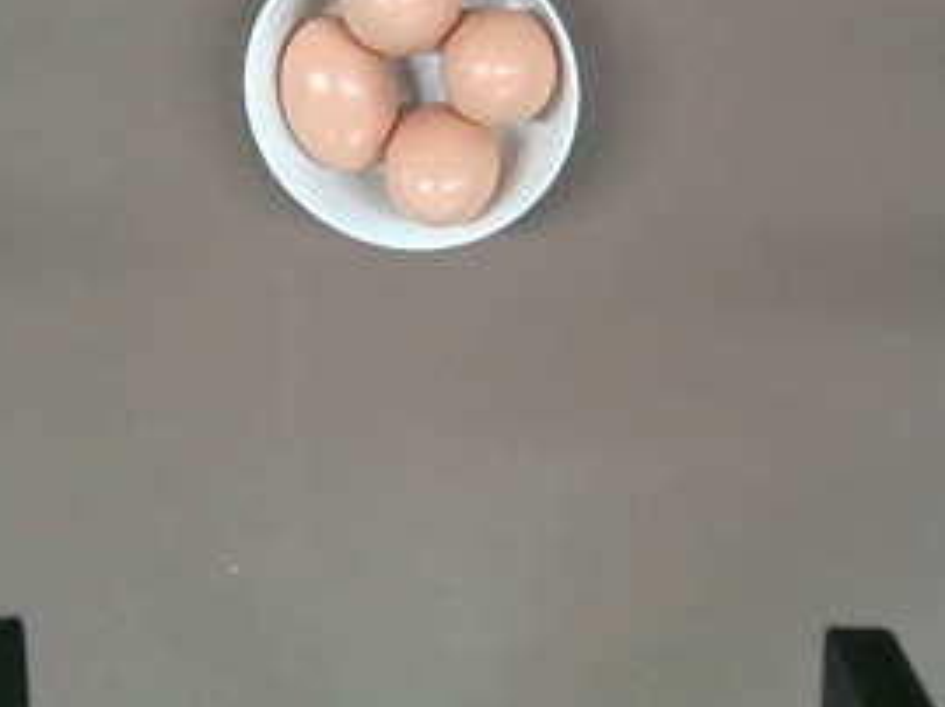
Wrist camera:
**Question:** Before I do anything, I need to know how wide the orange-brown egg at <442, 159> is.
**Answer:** 4.0cm

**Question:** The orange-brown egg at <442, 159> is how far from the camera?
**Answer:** 48.3cm

